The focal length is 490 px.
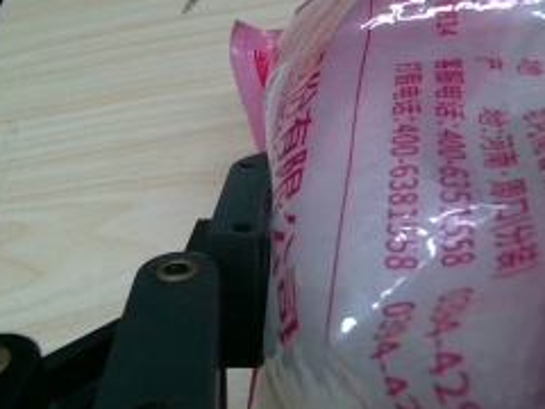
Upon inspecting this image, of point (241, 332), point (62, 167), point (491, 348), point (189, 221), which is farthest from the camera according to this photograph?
point (62, 167)

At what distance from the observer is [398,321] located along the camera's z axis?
0.061 metres

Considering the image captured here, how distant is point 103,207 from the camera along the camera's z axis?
0.612 feet

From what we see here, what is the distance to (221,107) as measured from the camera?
205mm

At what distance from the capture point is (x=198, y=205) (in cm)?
17.9

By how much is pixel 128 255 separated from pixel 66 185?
0.047 m

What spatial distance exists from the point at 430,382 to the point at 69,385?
0.049m

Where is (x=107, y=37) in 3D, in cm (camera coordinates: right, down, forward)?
(-8.2, -8.3, 25.1)

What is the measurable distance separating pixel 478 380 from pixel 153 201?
0.484 ft

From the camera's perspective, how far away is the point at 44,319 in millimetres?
165

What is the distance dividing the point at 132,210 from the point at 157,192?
0.011m

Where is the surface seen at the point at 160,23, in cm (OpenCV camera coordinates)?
(-5.6, -9.0, 24.9)

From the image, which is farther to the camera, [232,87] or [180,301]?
[232,87]

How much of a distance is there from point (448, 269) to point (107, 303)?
12.8 cm

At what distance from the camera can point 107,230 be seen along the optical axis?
0.180 m

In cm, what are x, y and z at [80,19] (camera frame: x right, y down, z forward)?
(-10.0, -9.7, 26.5)

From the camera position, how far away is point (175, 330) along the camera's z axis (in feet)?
0.214

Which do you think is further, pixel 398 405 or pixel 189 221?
pixel 189 221

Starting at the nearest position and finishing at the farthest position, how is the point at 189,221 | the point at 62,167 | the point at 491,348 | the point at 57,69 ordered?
the point at 491,348, the point at 189,221, the point at 62,167, the point at 57,69

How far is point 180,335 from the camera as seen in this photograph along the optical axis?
0.212ft

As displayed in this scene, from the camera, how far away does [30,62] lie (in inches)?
9.84

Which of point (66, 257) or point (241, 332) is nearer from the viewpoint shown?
point (241, 332)

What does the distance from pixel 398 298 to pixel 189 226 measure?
0.395ft
